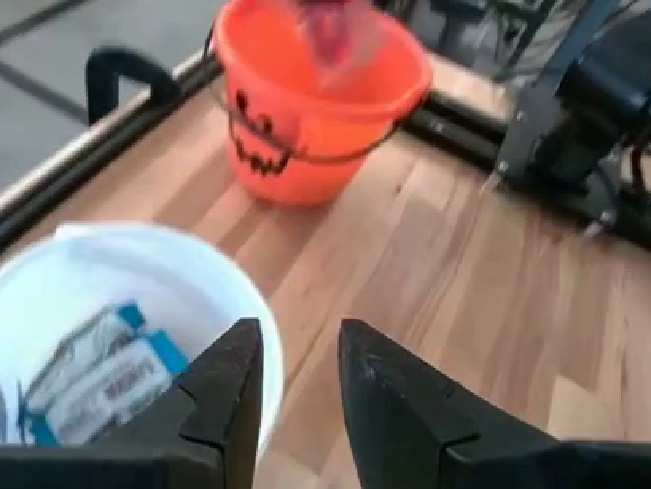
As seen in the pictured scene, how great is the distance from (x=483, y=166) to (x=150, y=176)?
1.140 ft

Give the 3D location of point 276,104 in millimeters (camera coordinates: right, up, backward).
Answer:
(-35, 96, -354)

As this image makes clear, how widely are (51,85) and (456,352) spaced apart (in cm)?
182.0

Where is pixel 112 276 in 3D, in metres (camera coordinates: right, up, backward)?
(-0.120, -0.018, -0.277)

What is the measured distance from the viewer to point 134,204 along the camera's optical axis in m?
0.417

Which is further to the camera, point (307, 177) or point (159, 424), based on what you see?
point (307, 177)

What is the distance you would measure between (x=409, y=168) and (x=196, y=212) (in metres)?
0.233

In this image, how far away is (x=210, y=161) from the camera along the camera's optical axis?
1.550 feet

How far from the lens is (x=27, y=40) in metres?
1.861

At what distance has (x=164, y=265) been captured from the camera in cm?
27.8

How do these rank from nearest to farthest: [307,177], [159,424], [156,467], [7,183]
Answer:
[156,467] → [159,424] → [307,177] → [7,183]

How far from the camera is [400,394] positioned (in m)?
0.073

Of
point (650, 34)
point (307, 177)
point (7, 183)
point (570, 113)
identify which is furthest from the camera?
point (7, 183)

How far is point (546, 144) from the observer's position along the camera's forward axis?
1.815ft

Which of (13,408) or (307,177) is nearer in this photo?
(13,408)

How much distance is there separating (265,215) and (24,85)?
5.533 ft

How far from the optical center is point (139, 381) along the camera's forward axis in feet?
0.921

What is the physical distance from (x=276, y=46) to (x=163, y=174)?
15.0 centimetres

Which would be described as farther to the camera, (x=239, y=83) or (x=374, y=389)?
(x=239, y=83)

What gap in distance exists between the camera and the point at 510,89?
68.3 centimetres

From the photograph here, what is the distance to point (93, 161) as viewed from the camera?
16.43 inches

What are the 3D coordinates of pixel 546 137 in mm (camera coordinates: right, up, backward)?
(222, 108, -558)

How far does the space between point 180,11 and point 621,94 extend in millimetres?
2206
